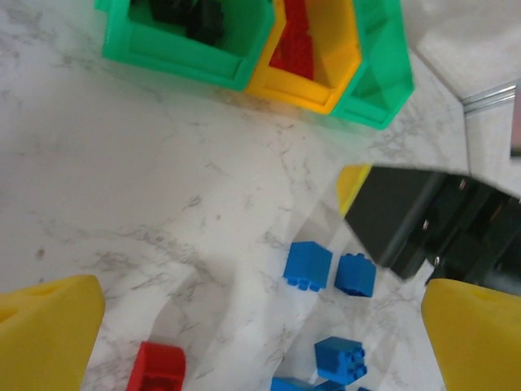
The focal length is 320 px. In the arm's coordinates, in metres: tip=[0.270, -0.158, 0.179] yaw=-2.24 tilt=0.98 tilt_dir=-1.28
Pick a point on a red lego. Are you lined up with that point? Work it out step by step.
Red lego: pixel (159, 366)
Going straight down, the gripper lands at: (106, 278)
Error right in the picture ≈ 0.034 m
Error up in the picture ≈ -0.057 m
Picture right, in the arm's axes = (cos(yaw), sin(yaw)) = (cos(-2.24), sin(-2.24)) = (-0.620, -0.784)
Picture up, in the arm's axes = (-sin(yaw), cos(yaw)) = (0.784, -0.620)
Move = error right × picture right + error up × picture up = 0.034 × (-0.620, -0.784) + (-0.057) × (0.784, -0.620) = (-0.066, 0.009) m
Target = tip + move = (0.270, -0.158) + (-0.066, 0.009) = (0.204, -0.149) m
Distance to move = √((-0.066)² + 0.009²) = 0.067 m
Lined up (within 0.02 m)? 0.067 ≥ 0.02, so no
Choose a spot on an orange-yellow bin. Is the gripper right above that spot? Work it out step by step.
Orange-yellow bin: pixel (337, 54)
Going straight down, the gripper lands at: (106, 278)
Error right in the picture ≈ 0.194 m
Error up in the picture ≈ 0.238 m
Picture right, in the arm's axes = (cos(yaw), sin(yaw)) = (cos(-2.24), sin(-2.24)) = (-0.620, -0.784)
Picture up, in the arm's axes = (-sin(yaw), cos(yaw)) = (0.784, -0.620)
Move = error right × picture right + error up × picture up = 0.194 × (-0.620, -0.784) + 0.238 × (0.784, -0.620) = (0.066, -0.300) m
Target = tip + move = (0.270, -0.158) + (0.066, -0.300) = (0.336, -0.458) m
Distance to move = √(0.066² + (-0.300)²) = 0.307 m
Lined up (within 0.02 m)? 0.307 ≥ 0.02, so no
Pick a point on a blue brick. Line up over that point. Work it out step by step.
Blue brick: pixel (356, 270)
Going straight down, the gripper lands at: (106, 278)
Error right in the picture ≈ 0.255 m
Error up in the picture ≈ 0.007 m
Picture right, in the arm's axes = (cos(yaw), sin(yaw)) = (cos(-2.24), sin(-2.24)) = (-0.620, -0.784)
Picture up, in the arm's axes = (-sin(yaw), cos(yaw)) = (0.784, -0.620)
Move = error right × picture right + error up × picture up = 0.255 × (-0.620, -0.784) + 0.007 × (0.784, -0.620) = (-0.153, -0.204) m
Target = tip + move = (0.270, -0.158) + (-0.153, -0.204) = (0.117, -0.362) m
Distance to move = √((-0.153)² + (-0.204)²) = 0.255 m
Lined up already (within 0.02 m)? 0.255 ≥ 0.02, so no
